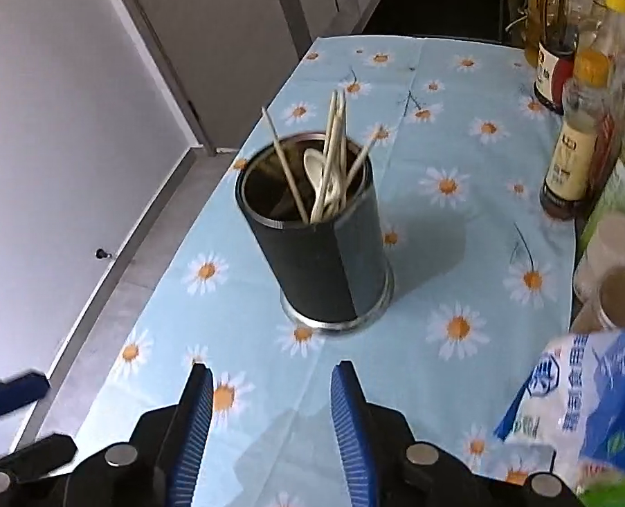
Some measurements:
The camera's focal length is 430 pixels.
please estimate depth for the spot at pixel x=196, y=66 1615 millimetres
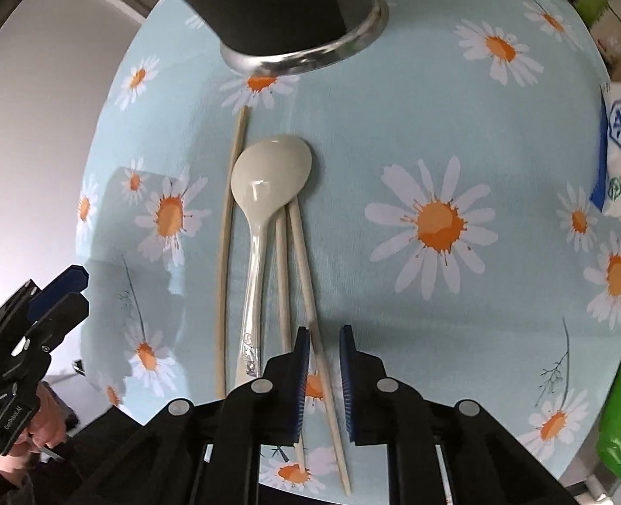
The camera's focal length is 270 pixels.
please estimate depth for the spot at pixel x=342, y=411 125 millimetres
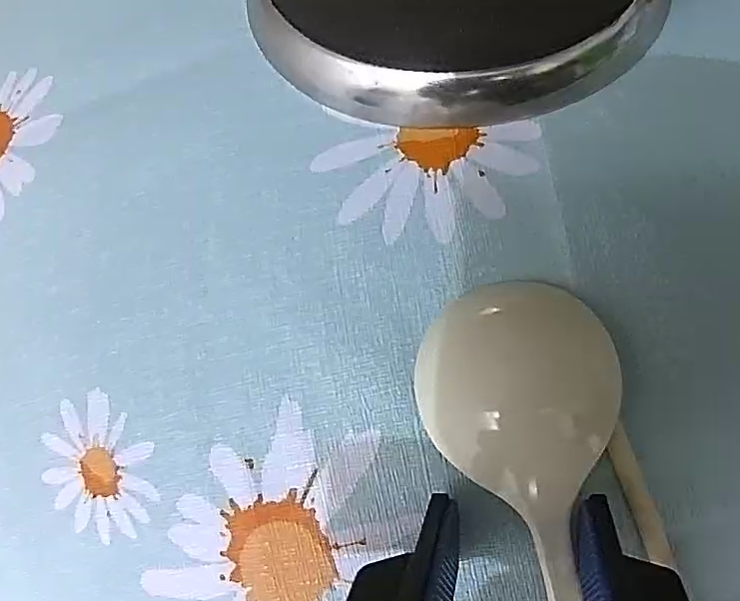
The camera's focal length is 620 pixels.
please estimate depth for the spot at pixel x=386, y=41 130 millimetres
